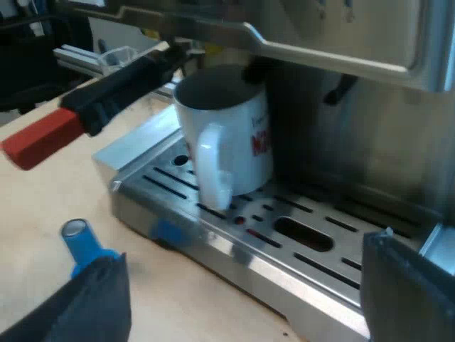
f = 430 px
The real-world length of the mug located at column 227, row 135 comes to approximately 12 centimetres.
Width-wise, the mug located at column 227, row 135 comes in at 7 centimetres.
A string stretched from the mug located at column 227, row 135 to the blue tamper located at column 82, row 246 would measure 16 centimetres.
